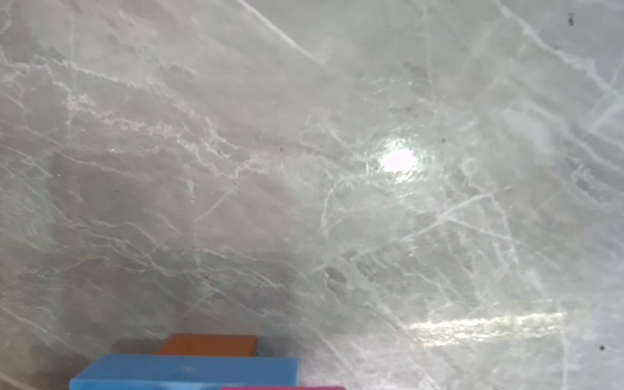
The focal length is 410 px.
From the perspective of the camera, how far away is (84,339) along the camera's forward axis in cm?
14.6

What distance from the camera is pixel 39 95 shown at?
0.147 m

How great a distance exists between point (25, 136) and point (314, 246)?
11.1 cm

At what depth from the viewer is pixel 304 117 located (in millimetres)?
145

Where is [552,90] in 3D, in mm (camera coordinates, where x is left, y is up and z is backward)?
(-76, 30, -142)

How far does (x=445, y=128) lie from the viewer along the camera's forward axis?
143 millimetres

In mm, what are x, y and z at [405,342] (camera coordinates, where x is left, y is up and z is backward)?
(-32, -48, -143)

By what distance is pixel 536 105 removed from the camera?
0.468 ft

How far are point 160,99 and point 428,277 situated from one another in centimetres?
10.9

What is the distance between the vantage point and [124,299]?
14.6 cm

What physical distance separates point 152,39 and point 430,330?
0.439 ft

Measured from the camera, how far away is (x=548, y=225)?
14.2 cm

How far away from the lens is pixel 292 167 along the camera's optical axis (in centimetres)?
14.5

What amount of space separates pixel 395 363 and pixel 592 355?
0.214 feet

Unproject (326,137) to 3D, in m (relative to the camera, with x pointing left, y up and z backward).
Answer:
(-0.004, 0.017, -0.144)

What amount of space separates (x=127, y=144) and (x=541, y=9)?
0.142m

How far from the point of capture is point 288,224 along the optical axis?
144 millimetres

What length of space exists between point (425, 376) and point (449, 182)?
0.207ft
